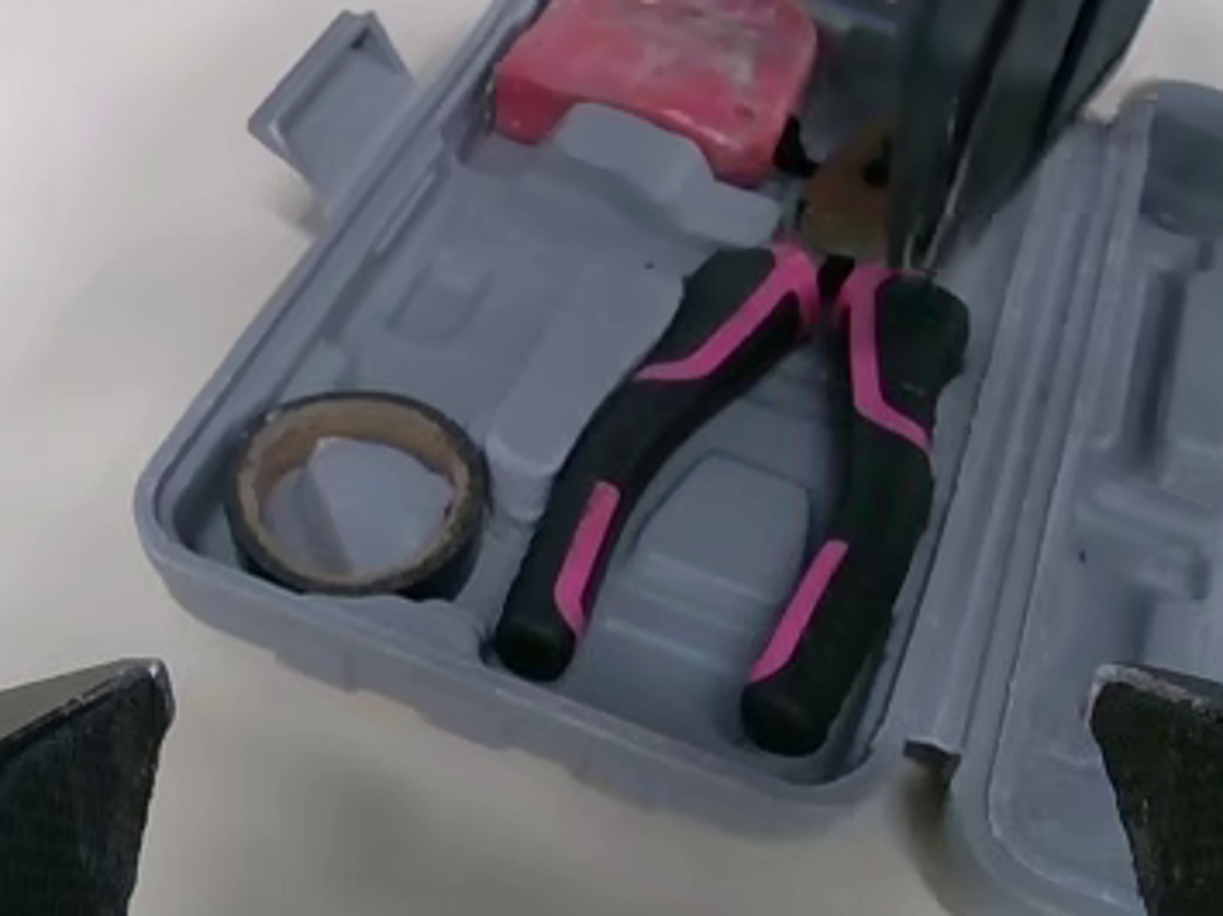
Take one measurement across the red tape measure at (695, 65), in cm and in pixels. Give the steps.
Actual size ≈ 6.1 cm
Edge pixels: (523, 31), (807, 87)
Size in the image = √((807 - 523)² + (87 - 31)²) = 289 px
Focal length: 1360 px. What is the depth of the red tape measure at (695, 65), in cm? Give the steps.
Distance from the camera = focal length · actual size / size in the image = 1360 · 6.1 / 289 = 28.7 cm
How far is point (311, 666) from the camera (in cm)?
20.7
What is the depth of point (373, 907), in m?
0.189
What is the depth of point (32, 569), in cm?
21.7
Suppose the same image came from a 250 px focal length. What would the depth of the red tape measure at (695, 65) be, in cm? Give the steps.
Distance from the camera = focal length · actual size / size in the image = 250 · 6.1 / 289 = 5.3 cm
